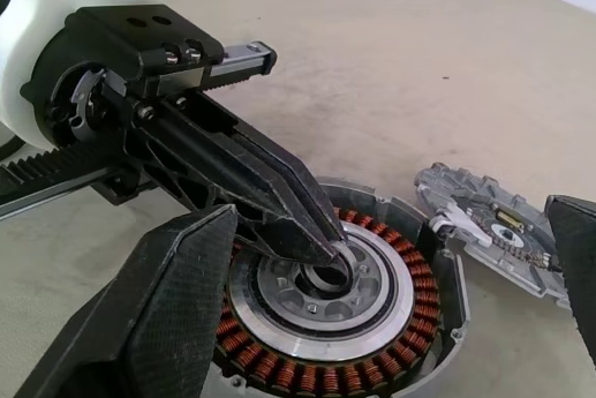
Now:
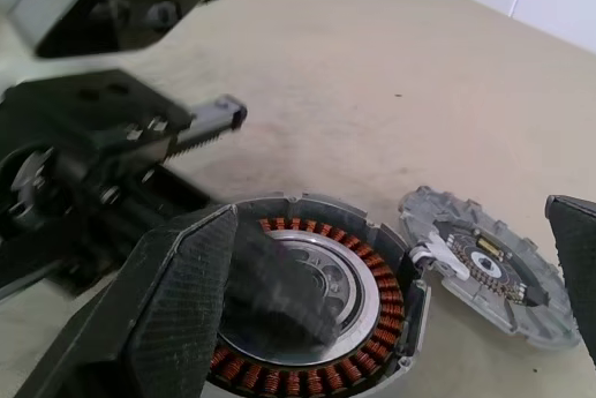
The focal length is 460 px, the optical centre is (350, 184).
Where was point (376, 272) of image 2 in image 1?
[398, 248]
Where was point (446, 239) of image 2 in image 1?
[465, 211]
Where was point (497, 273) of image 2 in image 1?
[519, 244]
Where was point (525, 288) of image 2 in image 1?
[549, 257]
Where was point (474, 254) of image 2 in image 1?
[494, 226]
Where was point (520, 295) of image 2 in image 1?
[545, 263]
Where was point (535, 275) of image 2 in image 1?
hidden
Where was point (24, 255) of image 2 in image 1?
moved
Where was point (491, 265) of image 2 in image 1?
[513, 236]
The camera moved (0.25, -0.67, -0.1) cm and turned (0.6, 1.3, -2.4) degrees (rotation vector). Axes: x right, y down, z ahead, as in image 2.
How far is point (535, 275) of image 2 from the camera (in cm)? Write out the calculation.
Same point in image 1: hidden, so can't triangulate
Estimated depth ≈ 19.5 cm
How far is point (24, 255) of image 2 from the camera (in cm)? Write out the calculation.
Same point in image 1: it moved, so can't triangulate
Estimated depth ≈ 11.4 cm
